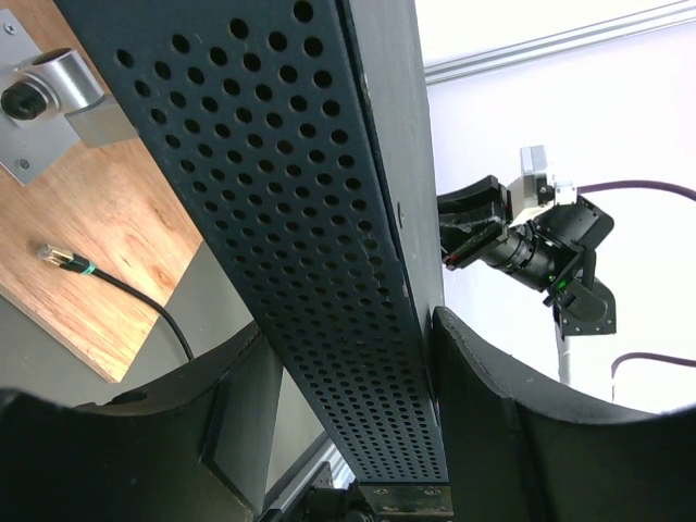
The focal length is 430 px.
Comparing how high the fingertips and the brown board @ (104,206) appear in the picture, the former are lower.
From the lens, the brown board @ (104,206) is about 38.8 centimeters away.
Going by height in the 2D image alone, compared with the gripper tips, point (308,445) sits lower.
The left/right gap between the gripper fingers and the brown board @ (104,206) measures 23.2 centimeters left.
